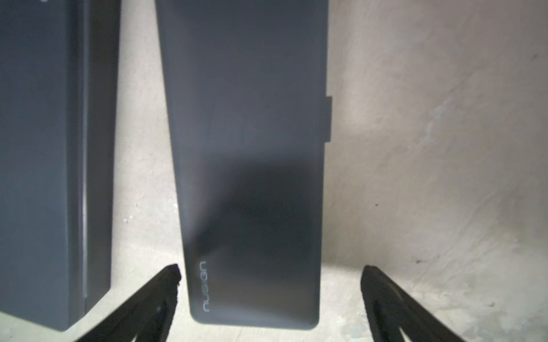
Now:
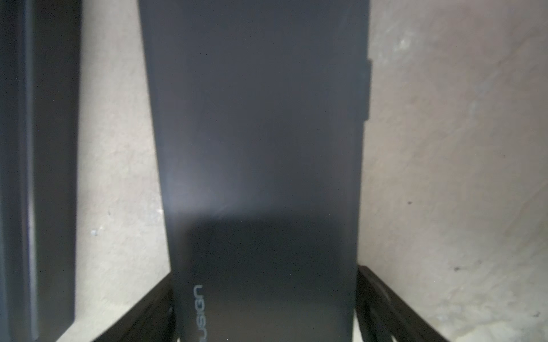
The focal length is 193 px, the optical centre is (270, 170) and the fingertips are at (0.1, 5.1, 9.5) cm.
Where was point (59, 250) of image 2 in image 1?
[102, 232]
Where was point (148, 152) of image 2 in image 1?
[167, 159]
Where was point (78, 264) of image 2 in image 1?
[114, 244]
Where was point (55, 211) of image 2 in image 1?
[100, 203]
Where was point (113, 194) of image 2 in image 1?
[140, 191]
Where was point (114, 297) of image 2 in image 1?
[139, 271]
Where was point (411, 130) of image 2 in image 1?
[377, 145]
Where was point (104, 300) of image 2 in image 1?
[132, 273]
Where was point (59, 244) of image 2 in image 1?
[102, 228]
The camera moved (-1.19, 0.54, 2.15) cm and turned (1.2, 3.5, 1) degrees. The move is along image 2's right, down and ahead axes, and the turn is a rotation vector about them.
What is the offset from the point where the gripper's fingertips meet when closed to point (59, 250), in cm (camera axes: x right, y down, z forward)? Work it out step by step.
Match in image 1: (102, 232)
Lens distortion: small
With the camera's turn undone = (102, 232) rotated by (-1.2, -3.5, -1) degrees = (80, 243)
Shift in x = 80 - 59 = 21 px
Pixels from centre = 80 - 270 = -190 px
Depth = (focal length × move right - pixels from centre × move ahead) / shift = (193 × (-1.19) - (-190) × 2.15) / 21 = (-229.67 - (-408.5)) / 21 = 178.83 / 21 = 8.5 cm
Right of the camera ≈ -9.3 cm
Down from the camera ≈ 3.3 cm
From the fingertips = (right, down, depth) - fingertips = (-9.3, 3.3, 8.5) - (0.1, 5.1, 9.5) = (-9.4, -1.8, -1.0) cm
Would the fingertips close on that exact spot? no
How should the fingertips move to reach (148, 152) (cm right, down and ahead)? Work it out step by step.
Match in image 1: (167, 159)
Lens distortion: small
With the camera's turn undone = (167, 159) rotated by (-1.2, -3.5, -1) degrees = (151, 165)
Shift in y = 165 - 152 = 13 px
Pixels from centre = 165 - 170 = -5 px
Depth = (focal length × move down - pixels from centre × move ahead) / shift = (193 × 0.54 - (-5) × 2.15) / 13 = (104.22 - (-10.75)) / 13 = 114.97 / 13 = 8.8 cm
Right of the camera = (x - centre x) × depth / focal length = (148 - 270) × 8.8 / 193 = -5.6 cm
Down from the camera = (y - centre y) × depth / focal length = (152 - 170) × 8.8 / 193 = -0.8 cm
From the fingertips = (right, down, depth) - fingertips = (-5.6, -0.8, 8.8) - (0.1, 5.1, 9.5) = (-5.7, -5.9, -0.7) cm
Would the fingertips close on that exact spot? no
